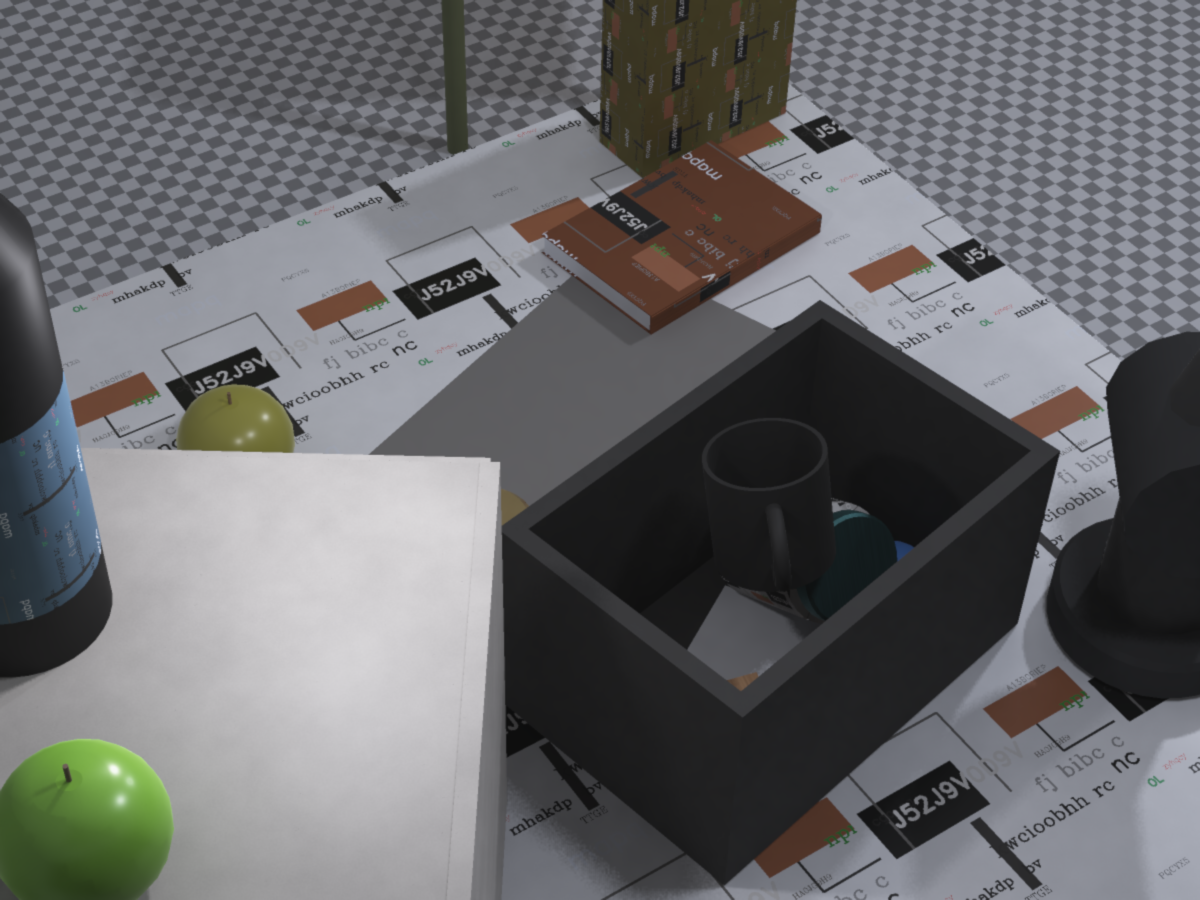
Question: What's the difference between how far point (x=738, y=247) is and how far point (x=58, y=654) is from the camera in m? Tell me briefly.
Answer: My estimate is 0.68 m.

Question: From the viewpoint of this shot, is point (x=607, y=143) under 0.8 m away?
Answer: no

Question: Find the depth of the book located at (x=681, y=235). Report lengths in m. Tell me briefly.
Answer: Around 1.73 m.

